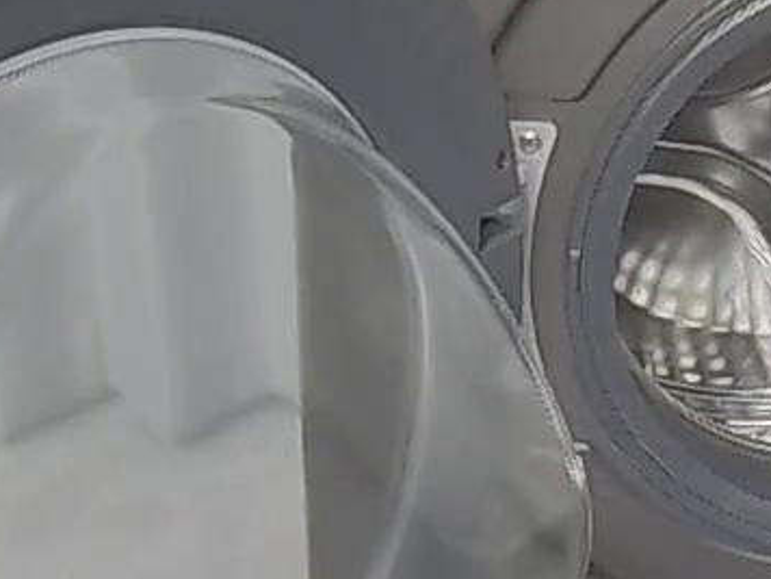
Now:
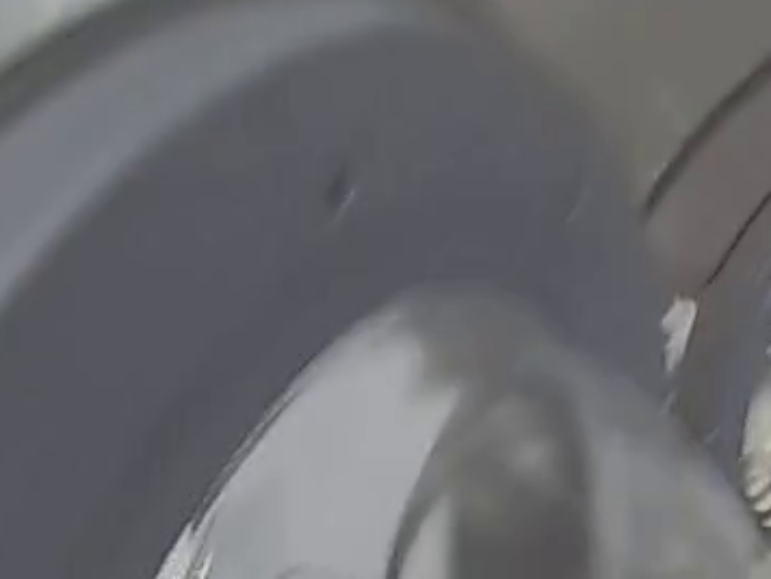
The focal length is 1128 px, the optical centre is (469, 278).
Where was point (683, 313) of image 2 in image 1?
[540, 130]
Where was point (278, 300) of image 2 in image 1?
out of view
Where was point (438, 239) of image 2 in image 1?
out of view
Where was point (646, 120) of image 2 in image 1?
out of view
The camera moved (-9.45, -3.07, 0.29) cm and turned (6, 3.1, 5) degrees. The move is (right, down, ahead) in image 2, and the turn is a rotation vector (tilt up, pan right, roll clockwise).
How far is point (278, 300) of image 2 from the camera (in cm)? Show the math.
In image 1: out of view, so can't triangulate
Depth ≈ 22.7 cm
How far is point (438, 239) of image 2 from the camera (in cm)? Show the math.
In image 1: out of view, so can't triangulate
Depth ≈ 28.1 cm
